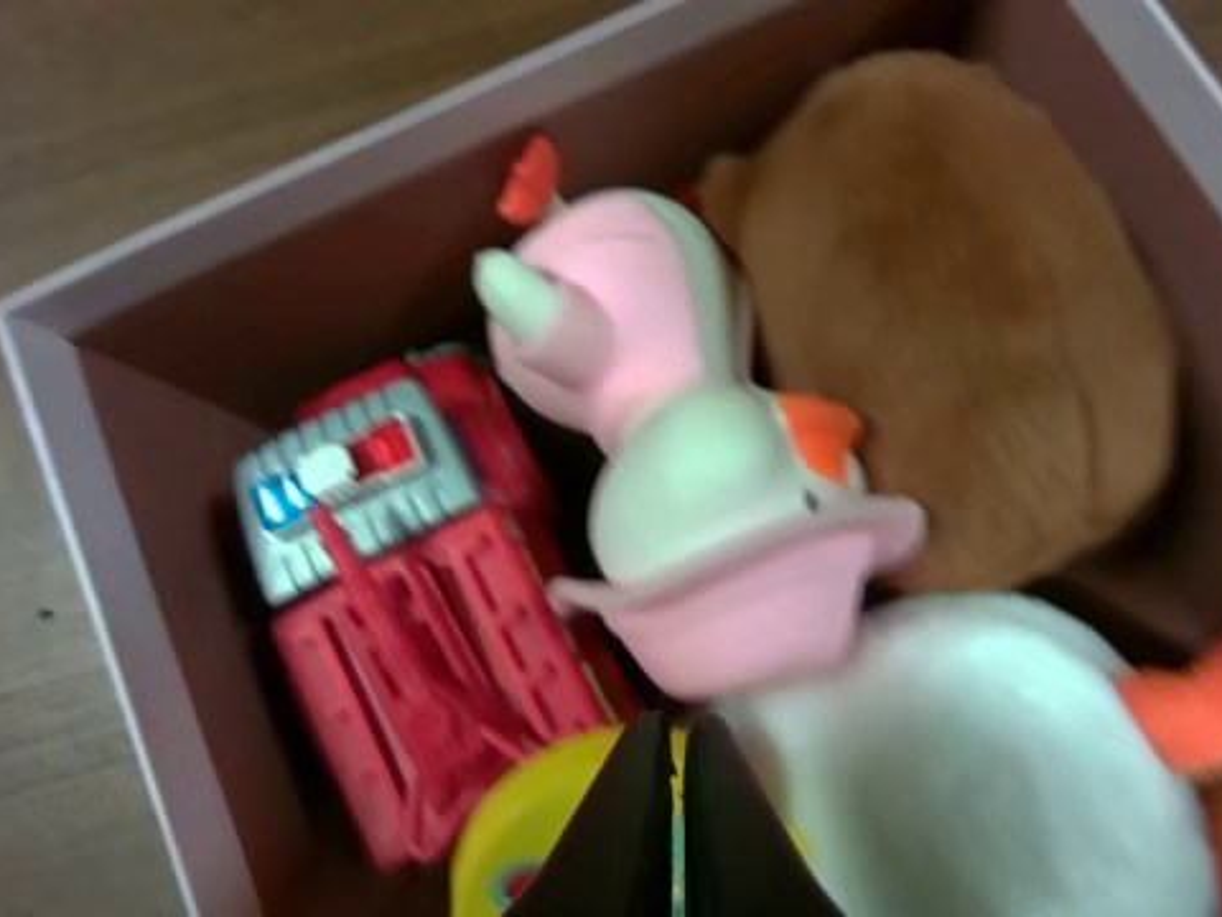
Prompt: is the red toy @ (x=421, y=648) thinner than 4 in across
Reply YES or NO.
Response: YES

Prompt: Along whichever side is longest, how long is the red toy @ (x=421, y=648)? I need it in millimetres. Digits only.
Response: 78

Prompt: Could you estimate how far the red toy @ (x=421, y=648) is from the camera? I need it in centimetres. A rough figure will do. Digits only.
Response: 14

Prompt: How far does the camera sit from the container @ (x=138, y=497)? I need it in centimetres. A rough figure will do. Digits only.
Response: 14

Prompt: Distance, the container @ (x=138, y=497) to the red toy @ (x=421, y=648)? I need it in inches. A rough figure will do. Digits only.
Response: 2

